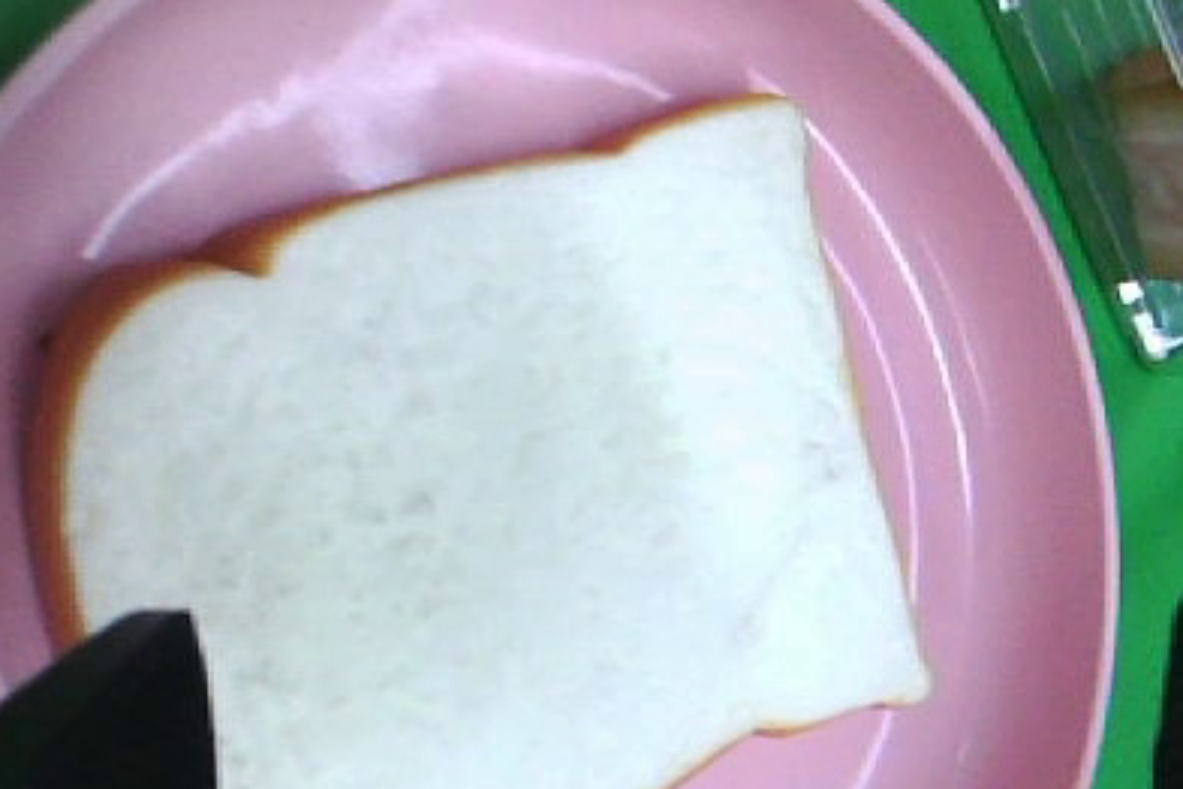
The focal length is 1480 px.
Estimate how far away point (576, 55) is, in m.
0.245
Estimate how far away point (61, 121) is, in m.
0.190
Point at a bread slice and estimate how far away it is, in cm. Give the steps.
Location: (492, 471)
Endpoints: (61, 631), (860, 426)
Apparent size = √((860 − 61)² + (631 − 426)²) = 825 px
Actual size ≈ 13.0 cm
Distance = focal length × actual size / apparent size = 1480 × 13.0 / 825 = 23.3 cm
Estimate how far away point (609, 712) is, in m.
0.227
